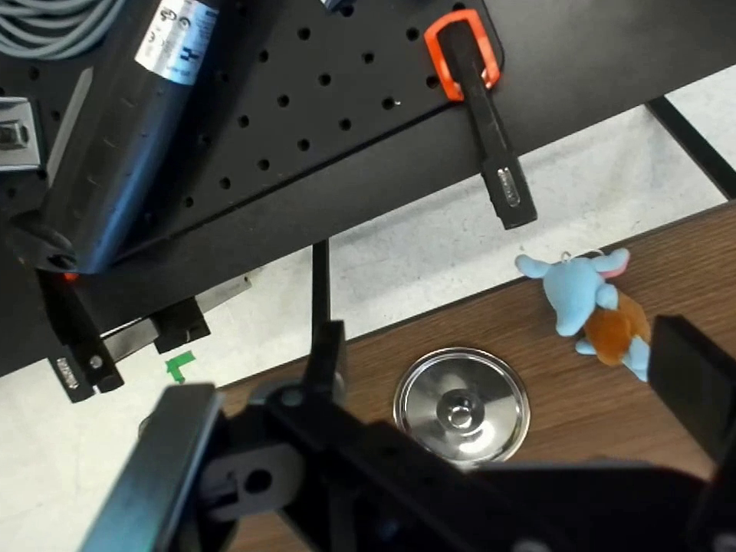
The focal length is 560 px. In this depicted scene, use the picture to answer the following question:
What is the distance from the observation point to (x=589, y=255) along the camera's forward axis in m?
0.34

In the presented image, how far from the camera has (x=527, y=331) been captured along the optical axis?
15.52 inches

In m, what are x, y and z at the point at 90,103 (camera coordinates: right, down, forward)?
(-0.141, -0.088, 0.297)

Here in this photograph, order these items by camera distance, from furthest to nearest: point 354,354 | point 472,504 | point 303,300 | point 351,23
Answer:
point 303,300, point 354,354, point 351,23, point 472,504

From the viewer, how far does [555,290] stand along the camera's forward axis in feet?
1.11

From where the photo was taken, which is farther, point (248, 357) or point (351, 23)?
point (248, 357)

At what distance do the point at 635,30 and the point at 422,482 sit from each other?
0.944 feet

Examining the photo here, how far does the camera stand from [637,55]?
288 mm

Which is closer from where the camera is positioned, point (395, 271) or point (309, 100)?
point (309, 100)

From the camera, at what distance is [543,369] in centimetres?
39.7

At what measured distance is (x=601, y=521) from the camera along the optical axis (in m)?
0.08

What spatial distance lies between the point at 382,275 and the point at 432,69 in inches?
35.17

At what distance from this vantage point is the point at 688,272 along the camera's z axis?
1.189ft

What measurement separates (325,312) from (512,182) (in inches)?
32.07

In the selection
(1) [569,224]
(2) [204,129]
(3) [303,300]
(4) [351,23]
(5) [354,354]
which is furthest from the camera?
(3) [303,300]

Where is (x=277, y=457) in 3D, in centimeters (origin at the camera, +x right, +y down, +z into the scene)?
(-1.8, 3.6, 11.3)

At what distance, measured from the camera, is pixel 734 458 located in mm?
88

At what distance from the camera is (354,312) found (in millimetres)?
1224

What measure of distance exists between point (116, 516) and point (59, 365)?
11.91 inches

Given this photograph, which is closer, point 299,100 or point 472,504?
point 472,504

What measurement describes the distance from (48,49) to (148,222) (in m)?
0.11

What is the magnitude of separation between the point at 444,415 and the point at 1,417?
1457 millimetres

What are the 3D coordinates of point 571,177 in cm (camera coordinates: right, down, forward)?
(39.1, -18.9, 105.7)
